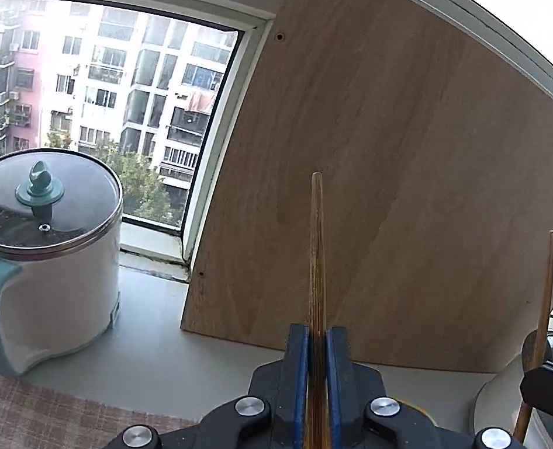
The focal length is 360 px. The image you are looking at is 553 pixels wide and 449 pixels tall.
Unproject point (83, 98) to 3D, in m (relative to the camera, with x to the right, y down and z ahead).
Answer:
(-0.248, -0.160, 0.391)

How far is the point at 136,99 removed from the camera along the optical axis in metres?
0.40

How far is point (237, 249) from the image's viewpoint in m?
0.36

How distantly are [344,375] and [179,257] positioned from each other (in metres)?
0.42

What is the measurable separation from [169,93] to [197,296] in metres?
0.24

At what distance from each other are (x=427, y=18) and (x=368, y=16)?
5.8 centimetres

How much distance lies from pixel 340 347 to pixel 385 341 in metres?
0.37

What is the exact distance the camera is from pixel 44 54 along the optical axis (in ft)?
1.14

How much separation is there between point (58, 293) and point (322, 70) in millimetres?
295

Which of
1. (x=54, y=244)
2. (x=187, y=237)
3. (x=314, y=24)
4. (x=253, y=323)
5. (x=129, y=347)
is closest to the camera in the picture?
(x=54, y=244)

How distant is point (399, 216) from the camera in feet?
1.17

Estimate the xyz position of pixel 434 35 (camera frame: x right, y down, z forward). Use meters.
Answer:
(0.141, -0.179, 0.278)

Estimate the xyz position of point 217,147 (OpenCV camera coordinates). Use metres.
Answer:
(-0.066, -0.085, 0.390)

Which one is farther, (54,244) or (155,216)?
(155,216)

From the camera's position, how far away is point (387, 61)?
289 millimetres

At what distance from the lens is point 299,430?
0.07m

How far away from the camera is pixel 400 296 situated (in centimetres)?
40.4

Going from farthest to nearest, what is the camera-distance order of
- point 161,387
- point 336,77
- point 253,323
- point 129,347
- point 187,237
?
point 187,237 → point 253,323 → point 129,347 → point 161,387 → point 336,77

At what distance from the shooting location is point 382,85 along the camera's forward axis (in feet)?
0.98

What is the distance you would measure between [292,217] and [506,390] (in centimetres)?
33.3

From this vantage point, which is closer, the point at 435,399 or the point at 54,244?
the point at 54,244

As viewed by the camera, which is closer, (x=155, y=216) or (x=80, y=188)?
(x=80, y=188)

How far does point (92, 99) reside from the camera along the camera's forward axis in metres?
0.39
